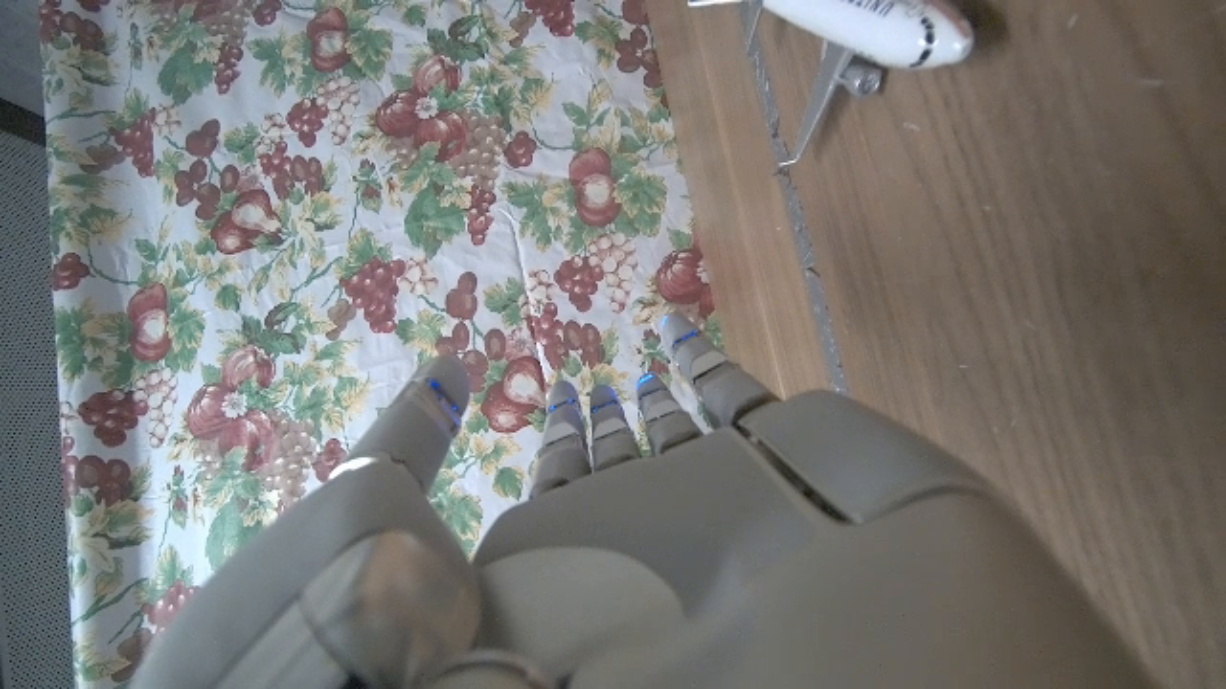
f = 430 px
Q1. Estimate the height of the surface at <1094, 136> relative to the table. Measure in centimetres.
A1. 0.0

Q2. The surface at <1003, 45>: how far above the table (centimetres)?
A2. 0.0

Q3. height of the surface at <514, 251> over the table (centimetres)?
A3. 22.4

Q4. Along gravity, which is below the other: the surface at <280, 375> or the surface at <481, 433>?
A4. surface at <481, 433>

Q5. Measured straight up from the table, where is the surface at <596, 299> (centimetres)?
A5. 13.8

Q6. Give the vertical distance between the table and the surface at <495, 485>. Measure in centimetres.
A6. 29.5

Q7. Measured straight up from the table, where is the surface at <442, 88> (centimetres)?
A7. 28.0

